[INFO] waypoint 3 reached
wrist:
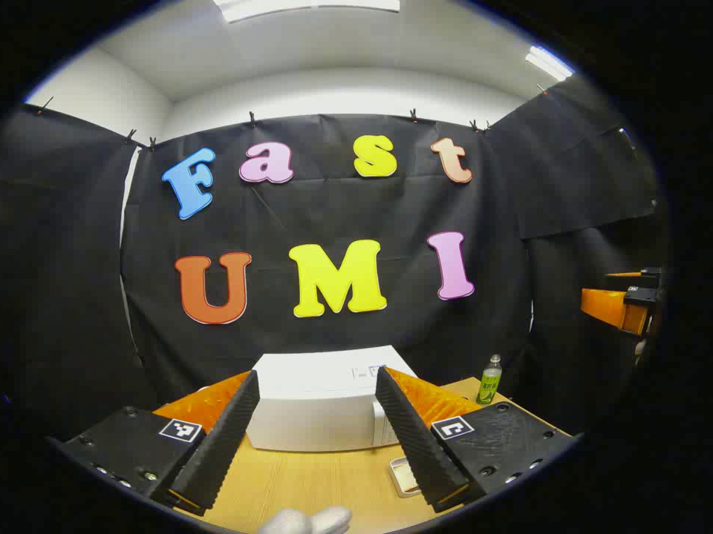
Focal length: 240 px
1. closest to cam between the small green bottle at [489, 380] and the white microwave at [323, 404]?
white microwave
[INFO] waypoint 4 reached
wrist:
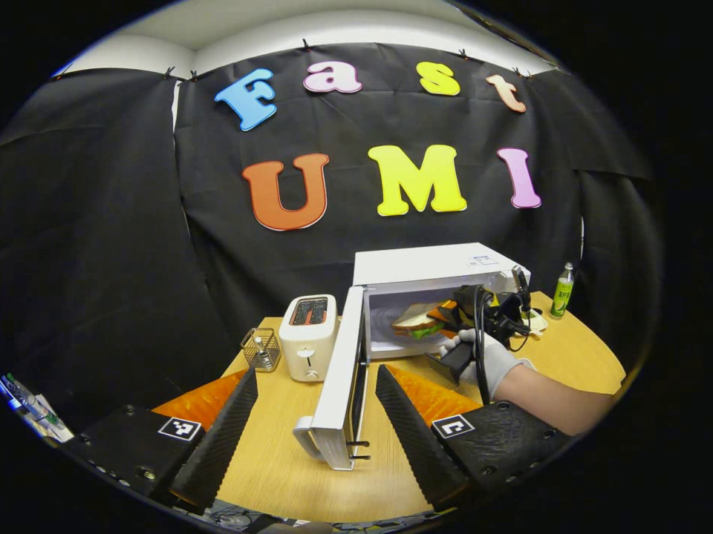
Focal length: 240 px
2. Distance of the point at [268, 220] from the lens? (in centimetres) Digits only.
75.4
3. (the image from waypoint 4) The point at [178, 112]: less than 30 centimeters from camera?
no
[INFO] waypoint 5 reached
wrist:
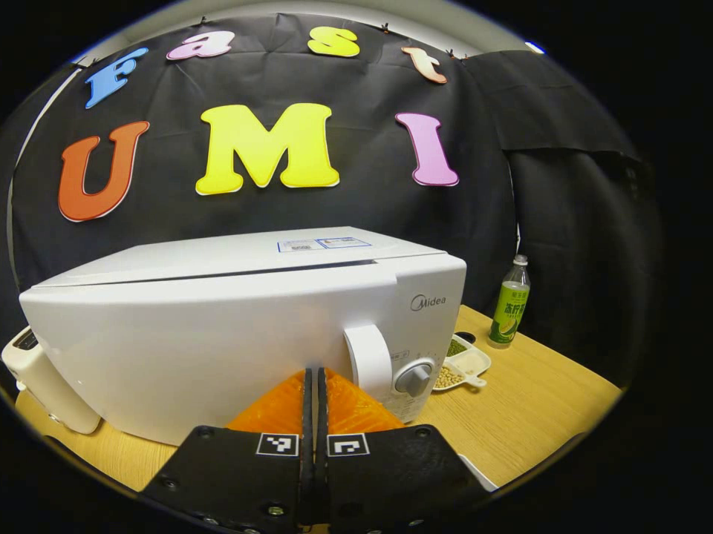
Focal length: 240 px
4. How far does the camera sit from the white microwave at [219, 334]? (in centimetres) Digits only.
11.3
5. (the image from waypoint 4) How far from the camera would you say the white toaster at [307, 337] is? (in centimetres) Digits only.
43.0
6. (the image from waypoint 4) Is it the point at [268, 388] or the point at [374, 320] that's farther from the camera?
point at [374, 320]
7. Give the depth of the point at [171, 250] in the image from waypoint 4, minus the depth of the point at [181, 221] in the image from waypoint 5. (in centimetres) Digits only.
19.4
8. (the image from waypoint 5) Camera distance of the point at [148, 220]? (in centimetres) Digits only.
37.3
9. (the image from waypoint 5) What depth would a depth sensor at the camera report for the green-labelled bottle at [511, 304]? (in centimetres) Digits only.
36.4
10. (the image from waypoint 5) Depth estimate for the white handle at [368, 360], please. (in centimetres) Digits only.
12.8
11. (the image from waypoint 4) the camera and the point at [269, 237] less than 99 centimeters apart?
yes
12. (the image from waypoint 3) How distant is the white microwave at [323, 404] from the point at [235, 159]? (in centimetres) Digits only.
99.5
